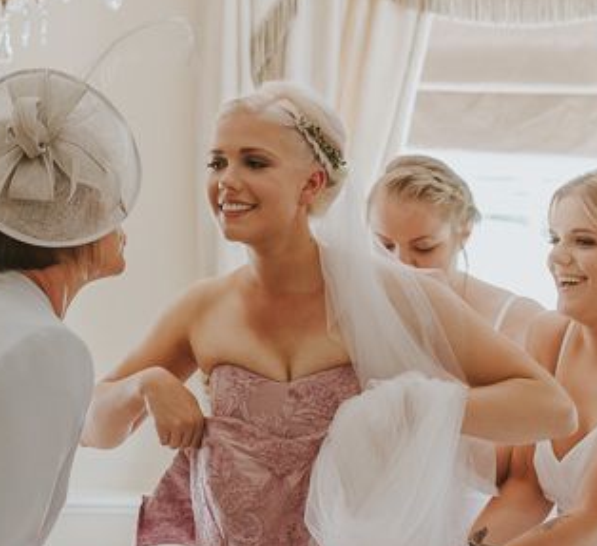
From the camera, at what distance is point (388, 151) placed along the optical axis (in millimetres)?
5089

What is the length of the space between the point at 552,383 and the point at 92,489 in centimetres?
301

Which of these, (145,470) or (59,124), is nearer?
(59,124)

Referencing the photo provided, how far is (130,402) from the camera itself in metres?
2.44

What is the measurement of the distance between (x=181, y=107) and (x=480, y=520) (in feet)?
7.98

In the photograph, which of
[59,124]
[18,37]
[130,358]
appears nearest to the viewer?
[59,124]

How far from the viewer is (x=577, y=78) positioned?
5305 millimetres

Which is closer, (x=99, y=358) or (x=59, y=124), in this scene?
(x=59, y=124)

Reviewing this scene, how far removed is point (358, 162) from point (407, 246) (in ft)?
4.89

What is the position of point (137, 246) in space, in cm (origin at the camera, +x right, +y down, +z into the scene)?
(-47, -8, 516)

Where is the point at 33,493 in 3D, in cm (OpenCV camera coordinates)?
(-31, 26, 207)

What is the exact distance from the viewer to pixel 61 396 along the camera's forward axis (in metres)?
2.09

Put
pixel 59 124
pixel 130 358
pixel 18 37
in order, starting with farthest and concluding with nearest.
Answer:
pixel 18 37, pixel 130 358, pixel 59 124

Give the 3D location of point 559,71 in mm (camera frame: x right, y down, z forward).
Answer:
(790, -609, 5298)

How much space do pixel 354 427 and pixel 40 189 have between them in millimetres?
546

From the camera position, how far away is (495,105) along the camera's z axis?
5.30 m

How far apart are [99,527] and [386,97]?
150 centimetres

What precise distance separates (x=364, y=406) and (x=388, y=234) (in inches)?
50.7

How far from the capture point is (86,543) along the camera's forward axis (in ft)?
16.9

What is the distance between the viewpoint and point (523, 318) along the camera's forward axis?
11.4 feet

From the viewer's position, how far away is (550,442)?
3001mm

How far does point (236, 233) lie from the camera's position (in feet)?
7.98
